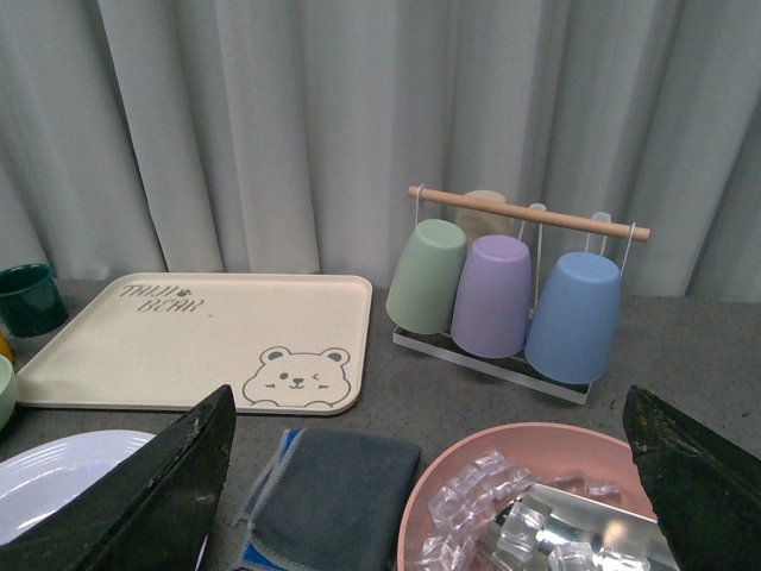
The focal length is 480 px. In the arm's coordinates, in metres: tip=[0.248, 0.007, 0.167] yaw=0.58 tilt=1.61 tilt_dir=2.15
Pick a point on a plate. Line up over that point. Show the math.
Plate: at (551, 449)
Going straight down, the gripper lands: below the picture
Error right in the picture ≈ 0.107 m
Error up in the picture ≈ 0.168 m
Picture right, in the arm's axes = (cos(yaw), sin(yaw)) = (cos(0.58), sin(0.58)) = (0.836, 0.548)
Picture up, in the arm's axes = (-sin(yaw), cos(yaw)) = (-0.548, 0.836)
Move = error right · picture right + error up · picture up = 0.107 · (0.836, 0.548) + 0.168 · (-0.548, 0.836) = (-0.003, 0.199) m
New position = tip + move = (0.248, 0.007) + (-0.003, 0.199) = (0.245, 0.206) m
Distance to move = √((-0.003)² + 0.199²) = 0.199 m
Already lined up (within 0.02 m)? 0.199 ≥ 0.02, so no
